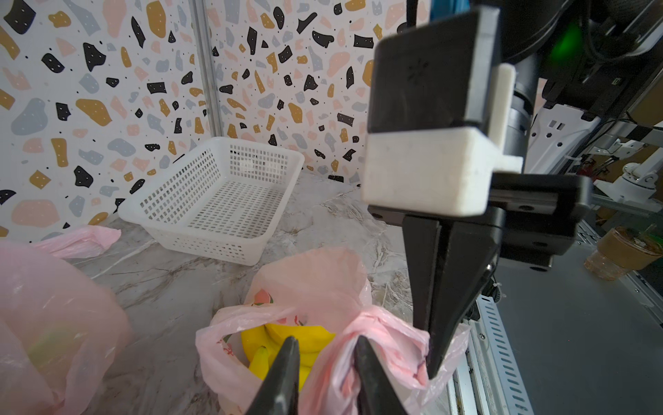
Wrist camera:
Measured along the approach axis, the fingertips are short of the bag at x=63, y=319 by 10.5 centimetres.
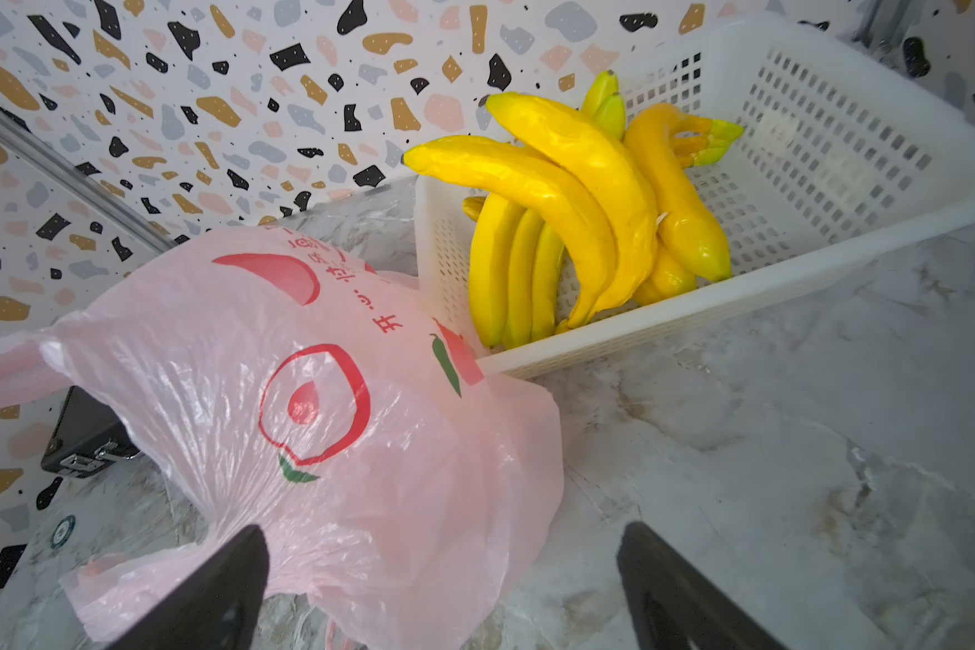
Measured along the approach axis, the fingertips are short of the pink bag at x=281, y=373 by 8.5 centimetres.
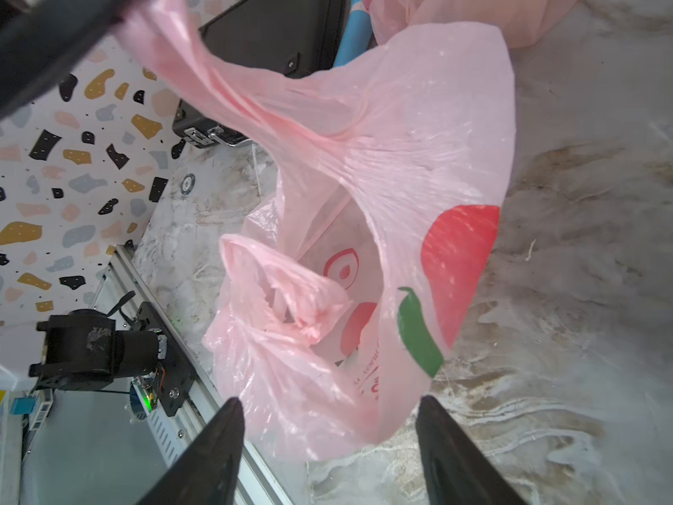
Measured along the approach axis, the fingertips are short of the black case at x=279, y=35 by 39.8 centimetres.
